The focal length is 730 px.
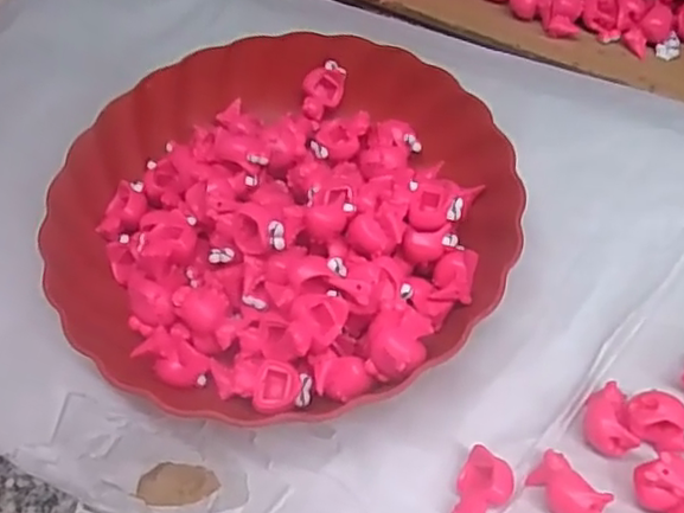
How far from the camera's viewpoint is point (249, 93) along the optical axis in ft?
1.53

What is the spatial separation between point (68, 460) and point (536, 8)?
1.302ft

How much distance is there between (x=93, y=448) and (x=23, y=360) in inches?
2.55

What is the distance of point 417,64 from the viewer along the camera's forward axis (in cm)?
43.0

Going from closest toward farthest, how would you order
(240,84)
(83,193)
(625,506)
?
(625,506) → (83,193) → (240,84)

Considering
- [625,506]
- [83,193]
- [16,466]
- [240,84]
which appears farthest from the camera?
[240,84]

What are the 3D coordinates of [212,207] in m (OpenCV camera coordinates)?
(-0.064, -0.024, 0.361)

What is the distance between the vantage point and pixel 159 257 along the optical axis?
36.0 centimetres

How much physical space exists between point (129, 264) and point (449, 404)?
185 millimetres

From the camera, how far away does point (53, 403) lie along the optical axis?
36.7 cm

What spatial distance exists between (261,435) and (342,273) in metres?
0.09

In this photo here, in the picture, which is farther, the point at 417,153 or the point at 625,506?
the point at 417,153

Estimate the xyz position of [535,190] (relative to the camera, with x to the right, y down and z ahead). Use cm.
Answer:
(11.1, -3.8, 41.9)

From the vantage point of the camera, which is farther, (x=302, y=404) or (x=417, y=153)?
(x=417, y=153)

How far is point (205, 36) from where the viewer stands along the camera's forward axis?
1.708 ft

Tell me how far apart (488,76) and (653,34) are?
0.11 metres

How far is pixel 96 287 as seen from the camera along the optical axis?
1.247 ft

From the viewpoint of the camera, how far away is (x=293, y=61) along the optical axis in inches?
18.10

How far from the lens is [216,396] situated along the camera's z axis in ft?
1.18

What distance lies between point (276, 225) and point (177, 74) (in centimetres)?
15.6

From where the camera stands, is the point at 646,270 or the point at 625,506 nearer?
the point at 625,506

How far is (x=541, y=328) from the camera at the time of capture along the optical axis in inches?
14.62

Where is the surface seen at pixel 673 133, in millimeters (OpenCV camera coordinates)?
(195, -73, 430)
